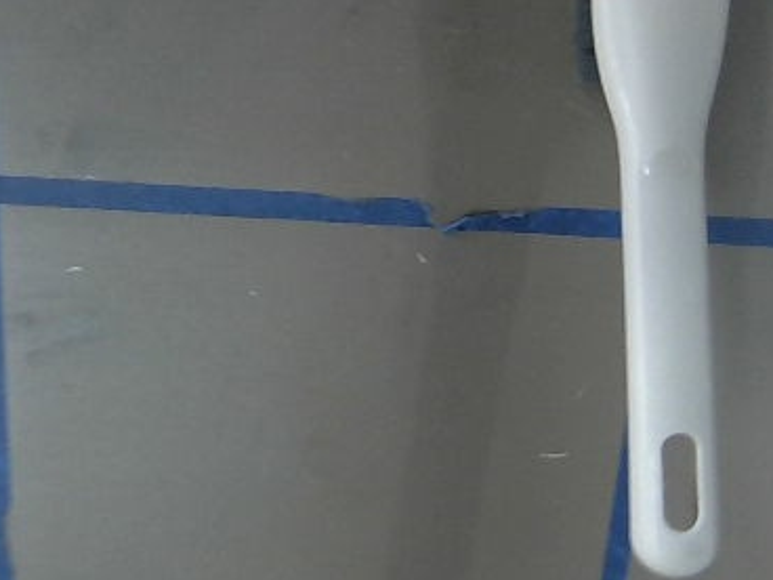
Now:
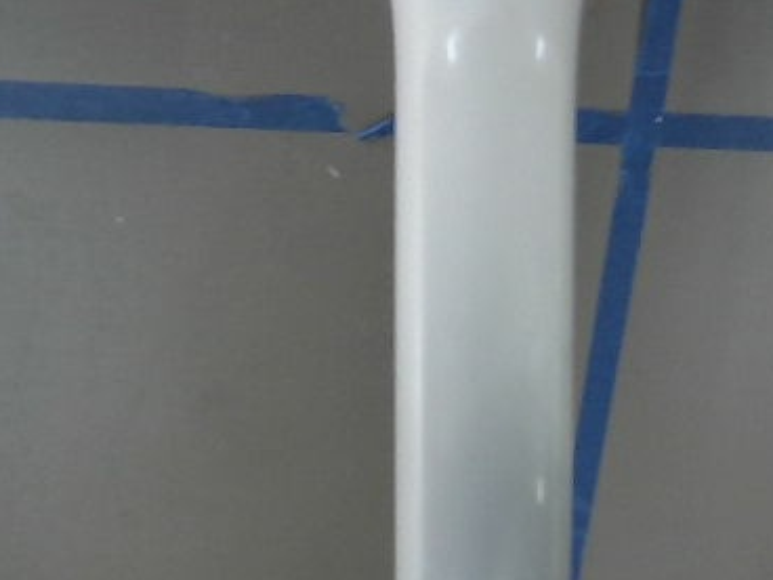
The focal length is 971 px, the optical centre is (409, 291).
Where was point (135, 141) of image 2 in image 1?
[271, 232]
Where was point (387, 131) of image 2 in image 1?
[466, 226]
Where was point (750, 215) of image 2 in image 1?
[761, 300]
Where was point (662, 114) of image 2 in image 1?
hidden
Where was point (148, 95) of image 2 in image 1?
[283, 197]
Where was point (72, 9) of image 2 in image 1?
[232, 132]
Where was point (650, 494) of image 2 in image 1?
hidden
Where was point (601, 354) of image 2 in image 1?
hidden
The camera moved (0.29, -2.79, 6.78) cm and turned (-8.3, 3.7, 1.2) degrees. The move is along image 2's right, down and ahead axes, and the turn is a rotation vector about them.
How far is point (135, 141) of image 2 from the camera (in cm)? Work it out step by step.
In image 1: (271, 232)
Lens distortion: small
With the camera's turn undone = (271, 232) rotated by (8.3, -3.7, -1.2) degrees = (200, 91)
Shift in x = 200 - 135 = 65 px
Pixels from centre = 200 - 409 = -209 px
Depth = (focal length × move right - pixels from centre × move ahead) / shift = (971 × 0.29 - (-209) × 6.78) / 65 = (281.59 - (-1417.02)) / 65 = 1698.61 / 65 = 26.1 cm
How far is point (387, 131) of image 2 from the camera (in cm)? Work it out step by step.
In image 1: (466, 226)
Lens distortion: small
With the camera's turn undone = (466, 226) rotated by (8.3, -3.7, -1.2) degrees = (401, 82)
Shift in y = 82 - 131 = -49 px
Pixels from centre = 82 - 291 = -209 px
Depth = (focal length × move down - pixels from centre × move ahead) / shift = (971 × (-2.79) - (-209) × 6.78) / (-49) = (-2709.09 - (-1417.02)) / (-49) = -1292.07 / (-49) = 26.4 cm
